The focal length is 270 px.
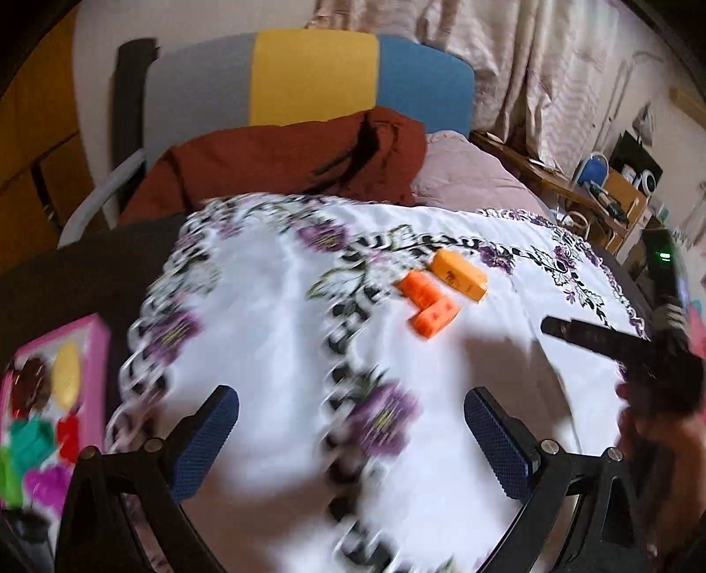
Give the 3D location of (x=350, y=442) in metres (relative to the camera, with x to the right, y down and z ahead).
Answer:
(0.000, 0.091, 0.169)

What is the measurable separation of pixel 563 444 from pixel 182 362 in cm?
35.3

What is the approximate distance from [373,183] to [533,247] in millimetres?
351

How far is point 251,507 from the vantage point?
13.2 cm

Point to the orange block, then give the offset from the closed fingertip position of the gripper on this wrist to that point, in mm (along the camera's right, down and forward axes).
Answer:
(431, 311), offset (73, -32, 104)

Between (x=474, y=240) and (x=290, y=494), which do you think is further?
(x=474, y=240)

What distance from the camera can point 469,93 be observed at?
67.1 centimetres

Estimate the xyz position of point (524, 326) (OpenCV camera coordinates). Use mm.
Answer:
(202, 21, 267)

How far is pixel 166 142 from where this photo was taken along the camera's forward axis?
0.591 m

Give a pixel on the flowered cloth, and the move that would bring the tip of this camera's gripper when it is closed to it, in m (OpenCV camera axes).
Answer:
(265, 309), offset (-0.076, -0.034, 0.104)

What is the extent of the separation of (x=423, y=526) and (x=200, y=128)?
98.4cm

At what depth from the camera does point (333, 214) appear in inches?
13.69

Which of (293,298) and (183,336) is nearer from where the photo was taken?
(183,336)

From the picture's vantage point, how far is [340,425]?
0.581 ft

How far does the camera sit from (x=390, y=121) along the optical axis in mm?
548

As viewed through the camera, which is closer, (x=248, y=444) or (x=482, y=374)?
(x=248, y=444)

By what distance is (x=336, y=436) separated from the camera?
0.562 ft

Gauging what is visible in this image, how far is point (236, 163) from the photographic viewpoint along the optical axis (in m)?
0.496

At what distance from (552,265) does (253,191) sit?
0.566 meters
